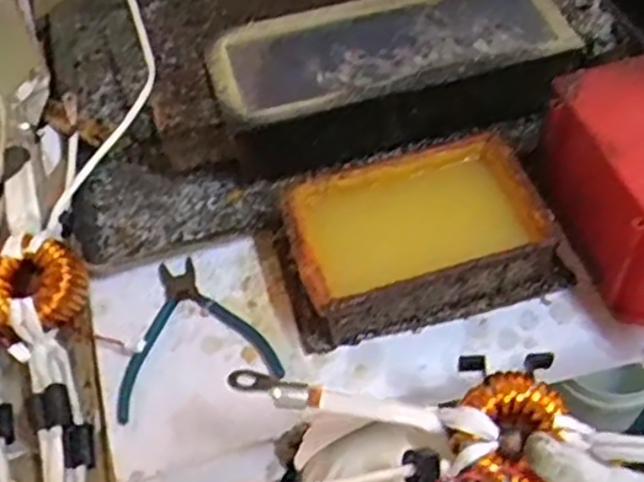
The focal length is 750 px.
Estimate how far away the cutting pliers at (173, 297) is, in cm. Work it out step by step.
Edges: (116, 418), (284, 368)
Actual size across the view ≈ 14.4 cm
Size in pixels = √((284 - 116)² + (418 - 368)²) = 175 px
Depth = focal length × actual size / size in pixels = 750 × 14.4 / 175 = 61.7 cm
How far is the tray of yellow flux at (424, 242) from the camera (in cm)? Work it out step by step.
Edges: (282, 277), (548, 210)
Actual size across the view ≈ 23.4 cm
Size in pixels = √((548 - 282)² + (277 - 210)²) = 274 px
Depth = focal length × actual size / size in pixels = 750 × 23.4 / 274 = 64.1 cm
